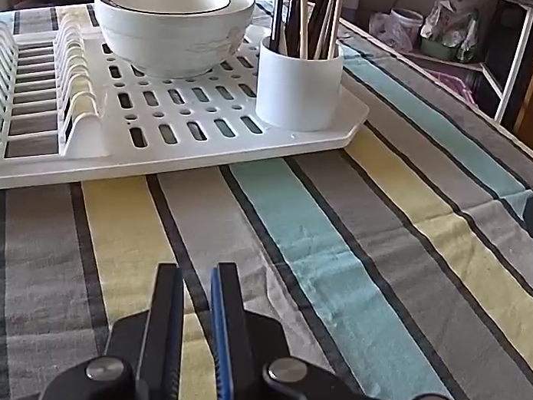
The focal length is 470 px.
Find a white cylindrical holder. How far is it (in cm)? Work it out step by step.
Pixel: (298, 94)
Opposite edges: (257, 79), (338, 98)
Apparent span = √((338 - 257)² + (98 - 79)²) = 83 px
Physical span ≈ 6.7 cm
Depth = focal length × physical span / apparent span = 470 × 6.7 / 83 = 37.9 cm
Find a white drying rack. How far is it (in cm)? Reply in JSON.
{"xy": [30, 80], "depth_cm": 42.9}
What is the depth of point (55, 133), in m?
0.346
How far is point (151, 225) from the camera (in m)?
0.282
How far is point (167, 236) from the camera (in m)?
0.275
